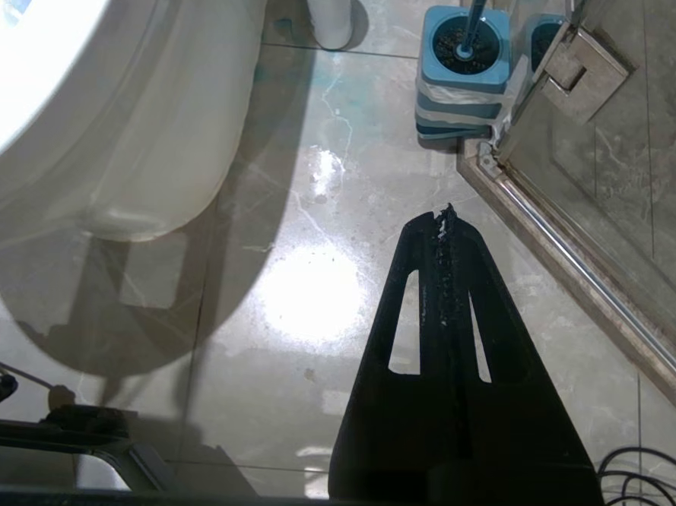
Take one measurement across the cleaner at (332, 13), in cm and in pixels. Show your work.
Real size ≈ 5.7 cm
Endpoints: (310, 16), (351, 12)
Apparent size = √((351 - 310)² + (16 - 12)²) = 41 px
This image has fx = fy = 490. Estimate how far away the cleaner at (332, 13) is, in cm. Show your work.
Distance from the camera = focal length · real size / apparent size = 490 · 5.7 / 41 = 68.1 cm
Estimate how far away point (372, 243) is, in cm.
65.2
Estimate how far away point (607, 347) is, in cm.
59.6
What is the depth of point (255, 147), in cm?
68.6
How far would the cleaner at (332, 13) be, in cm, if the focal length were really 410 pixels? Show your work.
Distance from the camera = focal length · real size / apparent size = 410 · 5.7 / 41 = 57.0 cm
